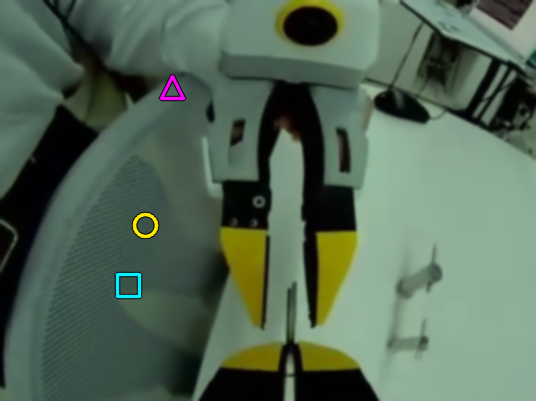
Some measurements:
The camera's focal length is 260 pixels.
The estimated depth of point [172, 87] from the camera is 21.5 cm.
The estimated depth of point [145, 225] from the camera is 22.5 cm.
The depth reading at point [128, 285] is 20.5 cm.
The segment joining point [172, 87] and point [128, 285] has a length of 19.1 cm.
